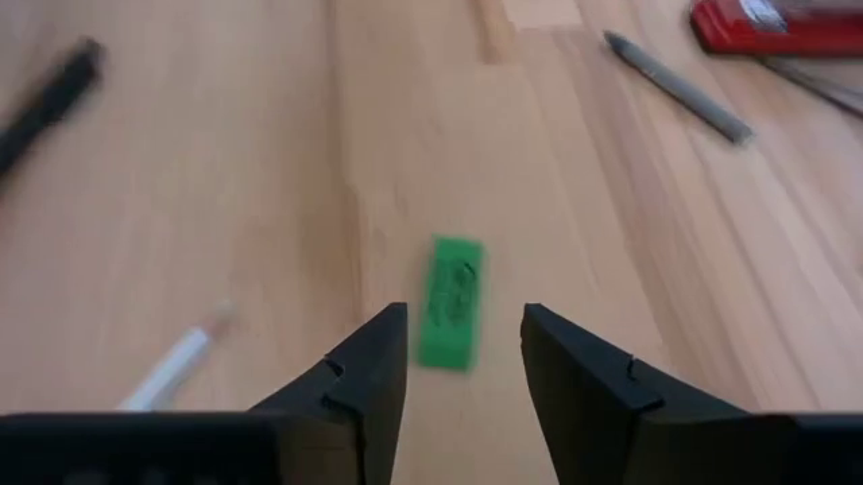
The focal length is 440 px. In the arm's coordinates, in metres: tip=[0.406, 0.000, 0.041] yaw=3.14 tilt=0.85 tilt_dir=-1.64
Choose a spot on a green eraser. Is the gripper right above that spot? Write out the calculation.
Green eraser: at (452, 303)
Spot straight below the gripper: (449, 360)
Gap right in the image ~ 0.002 m
Gap up in the image ~ 0.020 m
Image right, in the arm's axes = (cos(yaw), sin(yaw)) = (cos(3.14), sin(3.14)) = (-1.000, 0.002)
Image up, in the arm's axes = (-sin(yaw), cos(yaw)) = (-0.002, -1.000)
Move = gap right * image right + gap up * image up = 0.002 * (-1.000, 0.002) + 0.020 * (-0.002, -1.000) = (-0.002, -0.020) m
Target = tip + move = (0.406, 0.000) + (-0.002, -0.020) = (0.404, -0.020) m
Distance to move = sqrt((-0.002)**2 + (-0.020)**2) = 0.02010 m
Lined up (within 0.02 m)? 0.02010 >= 0.02, so no
